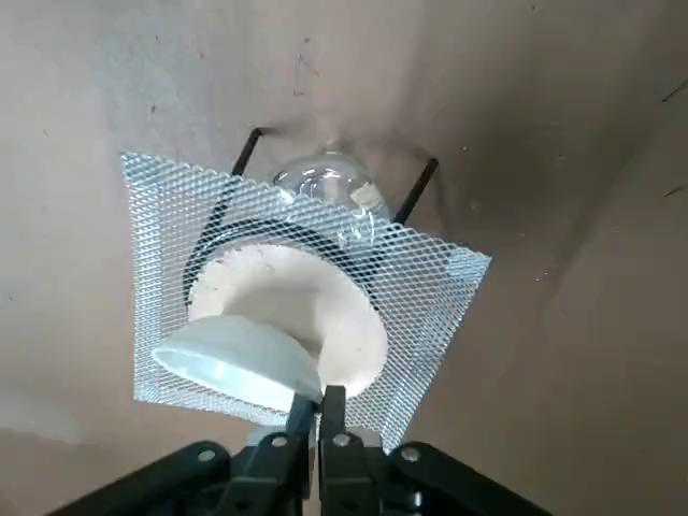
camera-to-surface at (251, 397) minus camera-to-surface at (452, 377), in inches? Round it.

-6 inches

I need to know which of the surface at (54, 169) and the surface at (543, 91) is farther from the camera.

the surface at (54, 169)

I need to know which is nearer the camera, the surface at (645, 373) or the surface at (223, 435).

the surface at (645, 373)

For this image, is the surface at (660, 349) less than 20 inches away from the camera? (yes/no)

yes

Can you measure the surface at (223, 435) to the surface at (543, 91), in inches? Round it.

16 inches

